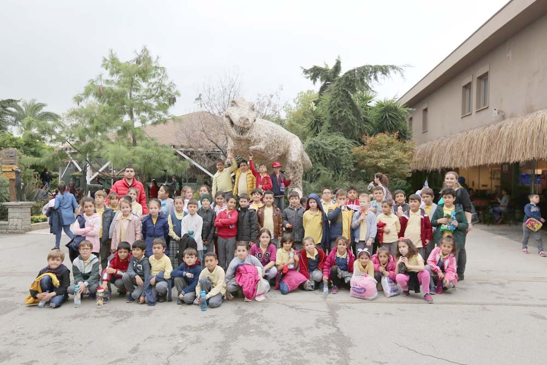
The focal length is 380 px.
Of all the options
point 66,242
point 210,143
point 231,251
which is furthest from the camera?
point 210,143

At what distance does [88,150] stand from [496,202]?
1340 cm

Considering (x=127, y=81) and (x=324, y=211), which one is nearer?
(x=324, y=211)

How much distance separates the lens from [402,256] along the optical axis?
4770 millimetres

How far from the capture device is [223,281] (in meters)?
4.44

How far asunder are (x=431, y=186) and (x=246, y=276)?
14.7 m

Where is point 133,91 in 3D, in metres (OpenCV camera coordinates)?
(-4.54, -2.95, 12.21)

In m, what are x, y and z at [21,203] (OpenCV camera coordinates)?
(-6.70, 0.57, 9.97)

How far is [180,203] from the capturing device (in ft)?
17.4

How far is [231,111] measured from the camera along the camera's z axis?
250 inches

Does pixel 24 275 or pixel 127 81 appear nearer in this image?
pixel 24 275

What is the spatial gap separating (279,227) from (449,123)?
12225 millimetres

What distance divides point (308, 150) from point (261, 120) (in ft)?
21.8

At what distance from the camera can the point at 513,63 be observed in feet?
34.2

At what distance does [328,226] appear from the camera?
5.45 metres

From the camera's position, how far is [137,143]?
40.2ft

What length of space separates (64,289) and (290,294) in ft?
8.81

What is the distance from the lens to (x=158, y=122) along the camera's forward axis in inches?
494

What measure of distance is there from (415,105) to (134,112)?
14.3 metres

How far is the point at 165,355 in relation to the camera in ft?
10.1

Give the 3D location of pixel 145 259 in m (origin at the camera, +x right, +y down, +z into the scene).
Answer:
(-1.54, 0.93, 4.53)

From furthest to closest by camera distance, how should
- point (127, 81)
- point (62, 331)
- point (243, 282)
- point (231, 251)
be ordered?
point (127, 81) → point (231, 251) → point (243, 282) → point (62, 331)

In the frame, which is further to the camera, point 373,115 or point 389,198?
point 373,115
